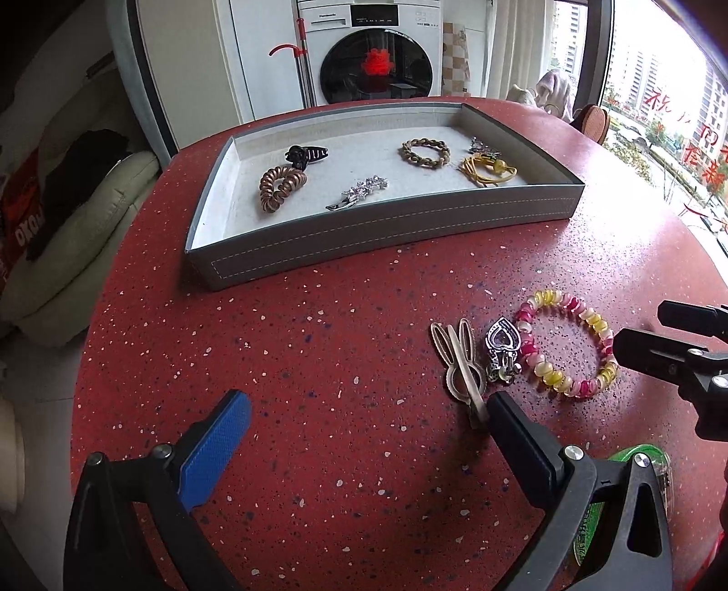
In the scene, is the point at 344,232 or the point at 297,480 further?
the point at 344,232

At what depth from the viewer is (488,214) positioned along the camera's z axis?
16.5 centimetres

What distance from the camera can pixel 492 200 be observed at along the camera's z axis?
0.156 metres

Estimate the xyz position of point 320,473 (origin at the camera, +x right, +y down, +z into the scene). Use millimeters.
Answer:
(-20, 68, 103)

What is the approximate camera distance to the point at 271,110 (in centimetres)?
94.9

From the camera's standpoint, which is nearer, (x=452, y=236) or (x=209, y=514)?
(x=209, y=514)

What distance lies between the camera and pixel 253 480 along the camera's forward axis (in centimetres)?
10.1

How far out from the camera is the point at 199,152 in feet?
1.107

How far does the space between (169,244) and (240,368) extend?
16.1 cm

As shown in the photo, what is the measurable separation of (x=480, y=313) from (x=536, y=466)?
9.0 cm

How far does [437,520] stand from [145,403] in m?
0.167

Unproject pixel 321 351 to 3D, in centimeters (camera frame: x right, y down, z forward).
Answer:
(-2.3, 2.0, 13.6)

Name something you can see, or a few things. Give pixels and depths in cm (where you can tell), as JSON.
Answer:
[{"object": "yellow hair tie", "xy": [487, 171]}, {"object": "copper coil tie", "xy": [281, 187]}, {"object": "braided bracelet", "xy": [426, 152]}, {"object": "star barrette", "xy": [360, 193], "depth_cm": 19.3}, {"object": "washing machine", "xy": [378, 64]}, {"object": "grey tray", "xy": [391, 232], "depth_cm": 16.1}]

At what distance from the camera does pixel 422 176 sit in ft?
0.698

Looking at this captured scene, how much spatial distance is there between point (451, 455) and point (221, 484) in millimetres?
105

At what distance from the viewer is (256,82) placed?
0.817 m

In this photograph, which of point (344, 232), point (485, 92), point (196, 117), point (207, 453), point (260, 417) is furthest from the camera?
point (485, 92)

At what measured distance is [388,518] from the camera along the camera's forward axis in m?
0.091
